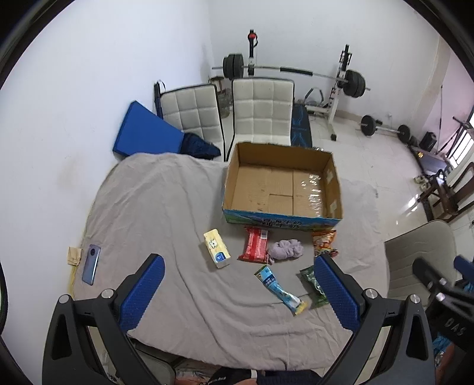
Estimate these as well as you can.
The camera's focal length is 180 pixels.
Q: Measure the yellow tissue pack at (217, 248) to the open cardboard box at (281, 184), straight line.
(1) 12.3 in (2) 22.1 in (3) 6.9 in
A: 1
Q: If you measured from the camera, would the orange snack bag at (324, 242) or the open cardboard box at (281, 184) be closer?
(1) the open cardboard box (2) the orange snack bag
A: 2
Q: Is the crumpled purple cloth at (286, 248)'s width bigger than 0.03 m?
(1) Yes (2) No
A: 1
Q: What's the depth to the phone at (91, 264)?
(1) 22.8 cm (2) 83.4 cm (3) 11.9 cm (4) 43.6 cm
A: 4
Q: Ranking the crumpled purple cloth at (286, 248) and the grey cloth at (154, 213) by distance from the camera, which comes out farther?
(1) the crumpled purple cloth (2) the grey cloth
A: 2
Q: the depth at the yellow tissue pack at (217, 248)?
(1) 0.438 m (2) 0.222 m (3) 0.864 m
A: 1
